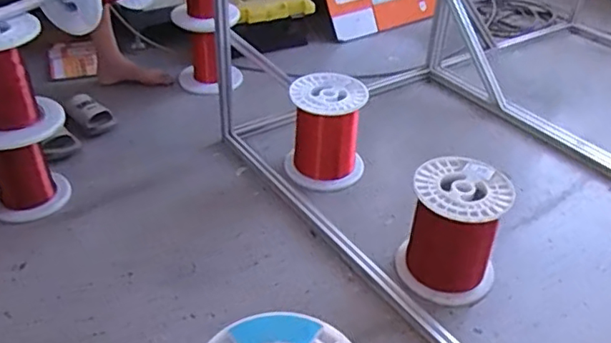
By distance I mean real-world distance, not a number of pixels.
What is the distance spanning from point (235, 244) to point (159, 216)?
213 mm

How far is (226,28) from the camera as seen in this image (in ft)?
4.805

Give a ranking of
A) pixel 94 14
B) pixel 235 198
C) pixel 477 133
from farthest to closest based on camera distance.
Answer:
1. pixel 477 133
2. pixel 235 198
3. pixel 94 14

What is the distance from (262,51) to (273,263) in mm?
1047

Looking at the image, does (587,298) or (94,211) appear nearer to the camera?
(587,298)

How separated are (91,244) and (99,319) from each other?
8.62 inches

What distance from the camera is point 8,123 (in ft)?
4.101

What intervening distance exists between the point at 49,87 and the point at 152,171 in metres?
0.613

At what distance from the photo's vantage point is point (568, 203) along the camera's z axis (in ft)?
4.802

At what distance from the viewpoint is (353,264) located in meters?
1.281

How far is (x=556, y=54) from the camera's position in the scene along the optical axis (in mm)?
2107

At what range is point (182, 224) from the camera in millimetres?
1357

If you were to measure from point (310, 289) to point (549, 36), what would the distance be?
1.582 metres

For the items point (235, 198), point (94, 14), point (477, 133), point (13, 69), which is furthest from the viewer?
point (477, 133)

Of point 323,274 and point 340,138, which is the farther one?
point 340,138

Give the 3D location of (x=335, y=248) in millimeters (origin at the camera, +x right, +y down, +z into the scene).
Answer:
(68, 176, 1314)

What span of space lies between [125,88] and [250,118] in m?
0.481

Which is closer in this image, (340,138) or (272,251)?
(272,251)

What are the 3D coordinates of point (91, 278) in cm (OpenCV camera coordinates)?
(-45.1, 22.6, 121.5)

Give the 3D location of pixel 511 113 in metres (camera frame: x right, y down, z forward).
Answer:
(0.642, -0.179, 1.789)

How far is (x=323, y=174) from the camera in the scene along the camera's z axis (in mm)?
1499

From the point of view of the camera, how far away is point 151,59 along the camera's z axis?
6.840ft

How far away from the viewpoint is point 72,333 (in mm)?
1107
